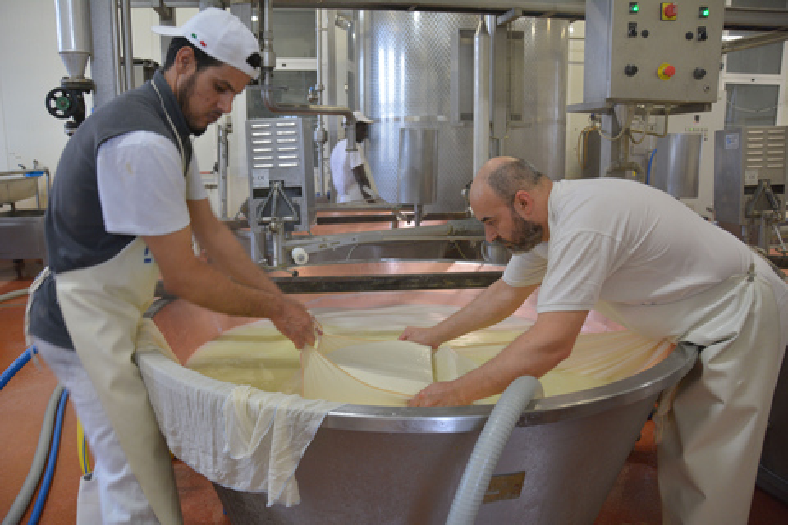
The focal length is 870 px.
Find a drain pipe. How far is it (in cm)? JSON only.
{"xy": [481, 95], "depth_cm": 442.7}
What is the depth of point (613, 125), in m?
4.11
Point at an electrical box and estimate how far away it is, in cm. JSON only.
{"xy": [281, 173], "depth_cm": 355.1}
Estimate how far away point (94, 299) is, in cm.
238.2
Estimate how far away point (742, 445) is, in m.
2.56
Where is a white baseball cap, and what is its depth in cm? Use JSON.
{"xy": [220, 38], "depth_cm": 241.8}
